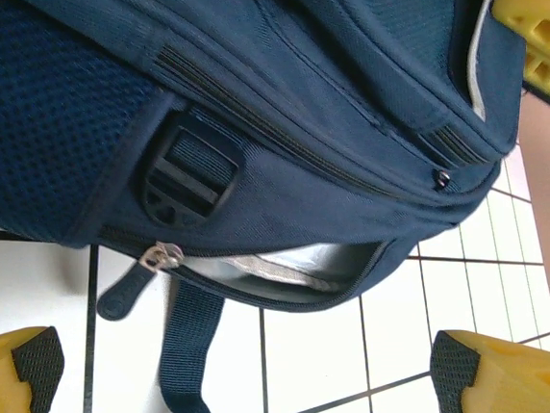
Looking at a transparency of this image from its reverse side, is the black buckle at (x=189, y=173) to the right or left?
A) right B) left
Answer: A
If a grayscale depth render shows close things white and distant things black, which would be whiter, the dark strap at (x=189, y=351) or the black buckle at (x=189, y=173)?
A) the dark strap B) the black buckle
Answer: B
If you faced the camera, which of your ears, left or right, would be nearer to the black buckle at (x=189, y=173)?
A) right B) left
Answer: A
